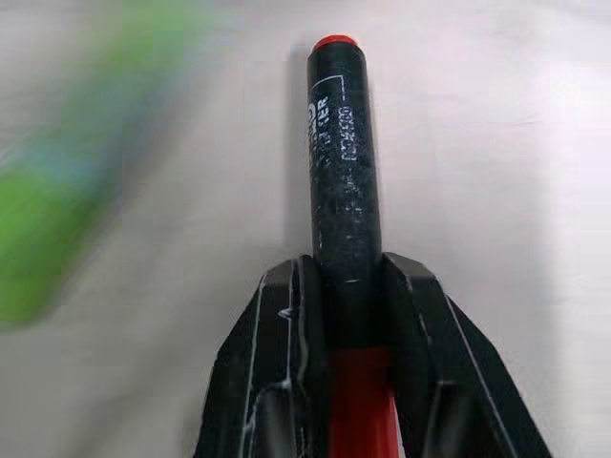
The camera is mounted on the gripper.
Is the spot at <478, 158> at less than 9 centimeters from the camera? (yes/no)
no
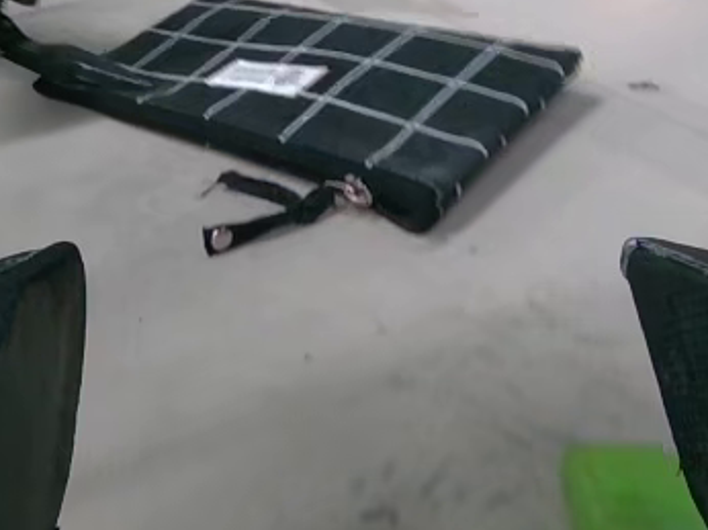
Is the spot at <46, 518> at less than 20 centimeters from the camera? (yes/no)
yes
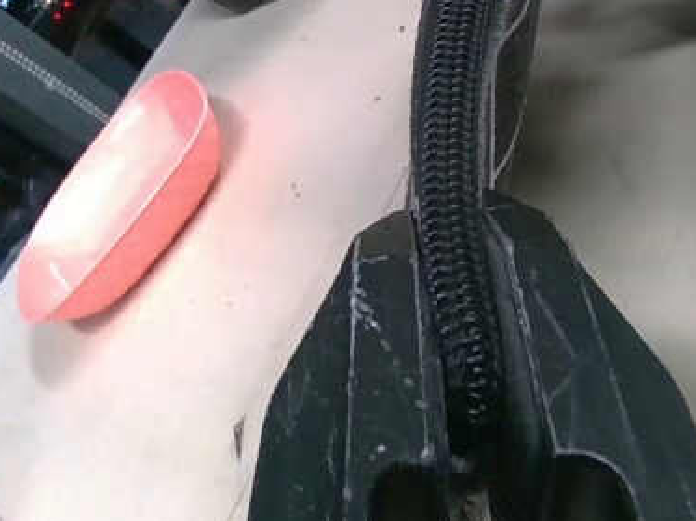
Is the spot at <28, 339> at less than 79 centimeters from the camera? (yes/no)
yes
